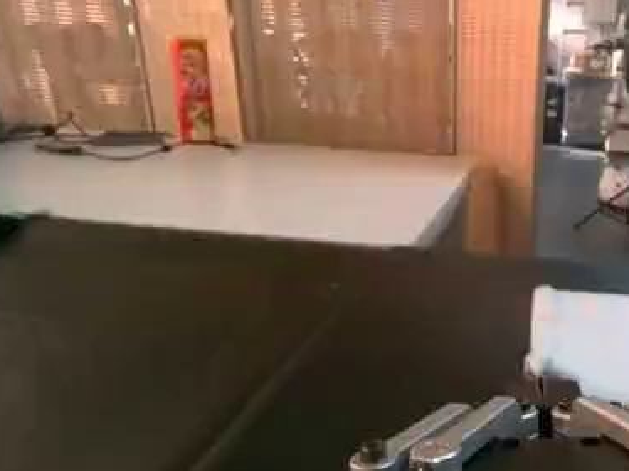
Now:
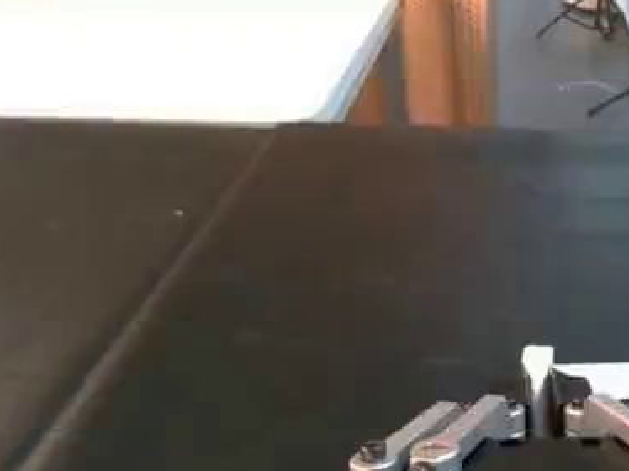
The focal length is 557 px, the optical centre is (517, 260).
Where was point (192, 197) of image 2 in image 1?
[338, 278]
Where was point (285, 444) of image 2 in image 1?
[401, 384]
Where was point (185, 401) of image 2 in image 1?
[345, 363]
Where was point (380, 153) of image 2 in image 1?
[455, 265]
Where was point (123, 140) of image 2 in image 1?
[292, 247]
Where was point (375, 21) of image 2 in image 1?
[453, 192]
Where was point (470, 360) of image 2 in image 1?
[506, 361]
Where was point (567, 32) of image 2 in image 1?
[603, 225]
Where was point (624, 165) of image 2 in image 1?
[616, 282]
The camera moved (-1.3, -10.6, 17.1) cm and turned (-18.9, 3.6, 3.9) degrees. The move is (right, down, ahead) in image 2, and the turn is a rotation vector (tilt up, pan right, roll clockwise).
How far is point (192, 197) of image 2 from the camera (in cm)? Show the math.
Match in image 1: (338, 278)
Lens distortion: small
Without the rotation = (338, 278) rotated by (18.9, -3.6, -3.9) degrees = (285, 102)
Shift in y = 102 - 197 = -95 px
Pixels from centre = 102 - 260 = -158 px
Depth = (focal length × move down - pixels from centre × move ahead) / shift = (557 × (-10.6) - (-158) × 17.1) / (-95) = (-5904.2 - (-2701.8)) / (-95) = -3202.4 / (-95) = 33.7 cm
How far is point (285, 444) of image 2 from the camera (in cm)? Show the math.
Match in image 1: (401, 384)
Lens distortion: small
Without the rotation = (401, 384) rotated by (18.9, -3.6, -3.9) degrees = (369, 207)
Shift in y = 207 - 444 = -237 px
Pixels from centre = 207 - 260 = -53 px
Depth = (focal length × move down - pixels from centre × move ahead) / shift = (557 × (-10.6) - (-53) × 17.1) / (-237) = (-5904.2 - (-906.3)) / (-237) = -4997.9 / (-237) = 21.1 cm
